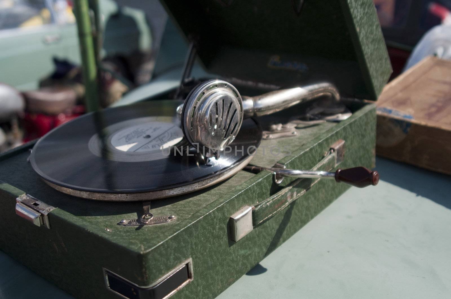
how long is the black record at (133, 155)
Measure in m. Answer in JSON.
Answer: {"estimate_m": 0.25}
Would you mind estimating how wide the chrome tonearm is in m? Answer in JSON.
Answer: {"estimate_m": 0.06}
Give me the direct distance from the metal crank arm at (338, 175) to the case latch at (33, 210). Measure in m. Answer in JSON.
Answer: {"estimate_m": 0.31}
